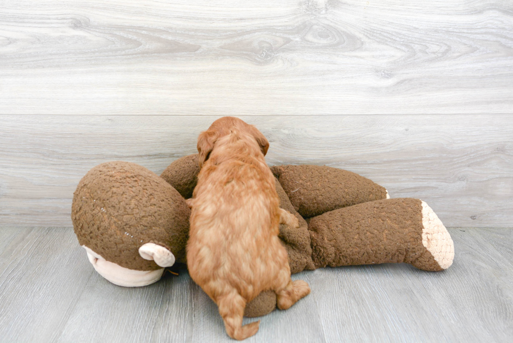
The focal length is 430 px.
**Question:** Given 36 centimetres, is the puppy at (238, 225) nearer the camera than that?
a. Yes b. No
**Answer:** b

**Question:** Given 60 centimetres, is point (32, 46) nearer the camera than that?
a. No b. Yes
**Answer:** a

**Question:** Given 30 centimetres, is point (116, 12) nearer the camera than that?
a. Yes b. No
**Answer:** b

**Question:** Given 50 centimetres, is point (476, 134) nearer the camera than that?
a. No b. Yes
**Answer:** a

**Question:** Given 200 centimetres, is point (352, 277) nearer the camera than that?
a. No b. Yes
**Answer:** b

